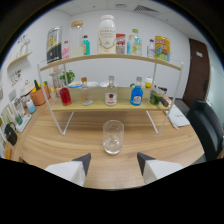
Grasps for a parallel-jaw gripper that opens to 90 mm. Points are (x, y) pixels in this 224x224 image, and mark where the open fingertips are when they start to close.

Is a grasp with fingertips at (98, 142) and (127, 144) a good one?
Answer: No

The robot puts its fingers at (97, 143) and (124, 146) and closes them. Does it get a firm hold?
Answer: No

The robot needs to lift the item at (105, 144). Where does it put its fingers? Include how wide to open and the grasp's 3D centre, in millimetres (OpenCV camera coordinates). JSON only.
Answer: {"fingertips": [[100, 132], [126, 133]], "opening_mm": 81, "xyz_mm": [4, 64, 272]}

